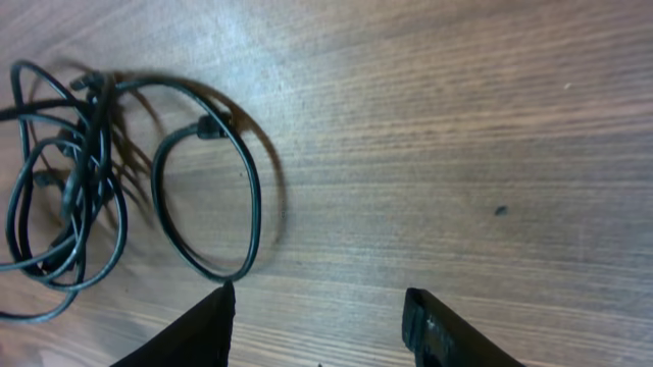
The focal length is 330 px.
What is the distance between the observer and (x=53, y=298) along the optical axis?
382mm

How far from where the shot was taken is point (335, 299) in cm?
21.3

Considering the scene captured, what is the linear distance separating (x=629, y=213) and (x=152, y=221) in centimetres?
29.4

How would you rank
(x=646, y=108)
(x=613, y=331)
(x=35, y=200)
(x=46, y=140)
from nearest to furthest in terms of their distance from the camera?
(x=646, y=108) → (x=613, y=331) → (x=46, y=140) → (x=35, y=200)

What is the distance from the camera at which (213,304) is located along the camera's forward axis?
0.079 meters

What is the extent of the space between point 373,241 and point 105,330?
0.337m

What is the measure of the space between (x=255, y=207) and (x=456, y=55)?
0.449ft

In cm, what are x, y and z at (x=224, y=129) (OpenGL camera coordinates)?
(-5.9, 3.2, -19.9)

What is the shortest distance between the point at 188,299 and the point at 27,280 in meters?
0.272

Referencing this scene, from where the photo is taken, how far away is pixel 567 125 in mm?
136

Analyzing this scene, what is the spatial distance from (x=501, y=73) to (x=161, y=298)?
306mm

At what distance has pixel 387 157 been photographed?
171mm

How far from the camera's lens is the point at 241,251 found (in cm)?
23.4

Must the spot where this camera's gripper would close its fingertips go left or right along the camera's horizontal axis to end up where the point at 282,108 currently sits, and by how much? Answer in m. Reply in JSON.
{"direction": "left", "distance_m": 0.023}

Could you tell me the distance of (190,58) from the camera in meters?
0.200

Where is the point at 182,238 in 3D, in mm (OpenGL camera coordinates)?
(-109, -43, -255)

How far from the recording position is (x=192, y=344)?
0.216ft

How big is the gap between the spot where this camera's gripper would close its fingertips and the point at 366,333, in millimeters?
136

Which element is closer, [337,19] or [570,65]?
[570,65]

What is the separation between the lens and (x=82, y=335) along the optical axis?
1.253ft

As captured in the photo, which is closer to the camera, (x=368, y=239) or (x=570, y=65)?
(x=570, y=65)

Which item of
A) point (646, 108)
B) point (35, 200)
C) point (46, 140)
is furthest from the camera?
point (35, 200)

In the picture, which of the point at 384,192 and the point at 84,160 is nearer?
the point at 384,192

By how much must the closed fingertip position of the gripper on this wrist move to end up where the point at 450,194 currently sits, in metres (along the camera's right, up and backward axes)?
(0.063, 0.029, -0.069)

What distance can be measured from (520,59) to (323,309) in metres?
0.179

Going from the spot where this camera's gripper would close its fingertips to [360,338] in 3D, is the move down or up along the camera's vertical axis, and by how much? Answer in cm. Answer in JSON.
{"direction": "down", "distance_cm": 6.7}

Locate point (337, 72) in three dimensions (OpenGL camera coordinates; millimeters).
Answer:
(7, 56, -167)
